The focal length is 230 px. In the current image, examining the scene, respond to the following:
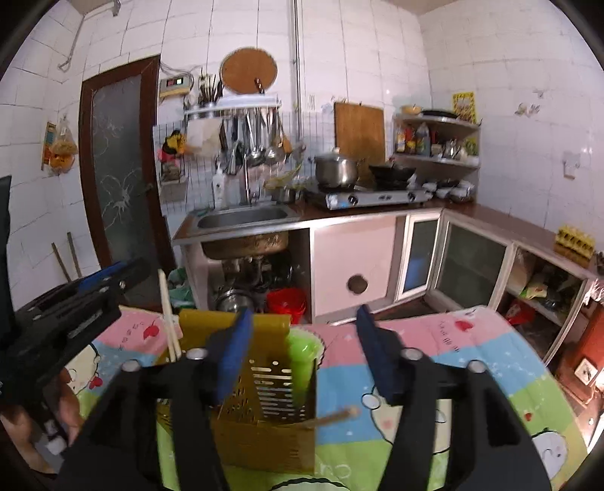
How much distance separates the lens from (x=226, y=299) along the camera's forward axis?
120.3 cm

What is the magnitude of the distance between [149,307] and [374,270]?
1.659 meters

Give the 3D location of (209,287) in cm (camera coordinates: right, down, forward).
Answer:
(-59.4, 25.0, 138.7)

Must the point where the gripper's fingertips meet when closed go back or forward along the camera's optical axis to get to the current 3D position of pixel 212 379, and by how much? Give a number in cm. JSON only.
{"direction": "back", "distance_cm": 5.9}

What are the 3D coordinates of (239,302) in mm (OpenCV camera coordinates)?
(-344, 299, 1216)

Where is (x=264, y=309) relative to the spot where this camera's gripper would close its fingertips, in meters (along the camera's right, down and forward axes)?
(-0.214, 0.303, 1.103)

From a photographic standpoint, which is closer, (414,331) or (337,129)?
(414,331)

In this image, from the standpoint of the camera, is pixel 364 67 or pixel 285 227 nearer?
pixel 285 227

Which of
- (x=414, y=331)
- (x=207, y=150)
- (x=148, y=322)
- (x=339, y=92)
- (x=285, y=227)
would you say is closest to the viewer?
(x=414, y=331)

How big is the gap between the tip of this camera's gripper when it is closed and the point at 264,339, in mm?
73

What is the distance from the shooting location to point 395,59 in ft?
4.528

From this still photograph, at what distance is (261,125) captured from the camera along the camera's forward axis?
1273mm

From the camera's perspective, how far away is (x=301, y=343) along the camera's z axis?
0.189 meters

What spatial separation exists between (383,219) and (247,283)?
0.881 metres

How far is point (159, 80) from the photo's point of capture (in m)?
0.964

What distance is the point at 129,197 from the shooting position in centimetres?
119.2

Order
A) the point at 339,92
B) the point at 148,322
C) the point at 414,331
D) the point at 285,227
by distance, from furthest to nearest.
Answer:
the point at 339,92 > the point at 285,227 > the point at 148,322 > the point at 414,331

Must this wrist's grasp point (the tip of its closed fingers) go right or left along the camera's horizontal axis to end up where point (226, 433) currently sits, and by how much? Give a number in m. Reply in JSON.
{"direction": "left", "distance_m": 0.058}

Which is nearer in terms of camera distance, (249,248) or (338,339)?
(338,339)

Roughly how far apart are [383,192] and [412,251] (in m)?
0.422

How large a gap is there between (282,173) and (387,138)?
914mm

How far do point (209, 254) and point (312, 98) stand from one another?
3.904 feet

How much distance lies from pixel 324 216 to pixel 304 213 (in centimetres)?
11.1

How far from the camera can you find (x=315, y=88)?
1.316 meters

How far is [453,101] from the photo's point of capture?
4.595 ft

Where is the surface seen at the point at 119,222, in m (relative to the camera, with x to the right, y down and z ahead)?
(-1.255, -0.175, 1.217)

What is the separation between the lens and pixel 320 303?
50.19 inches
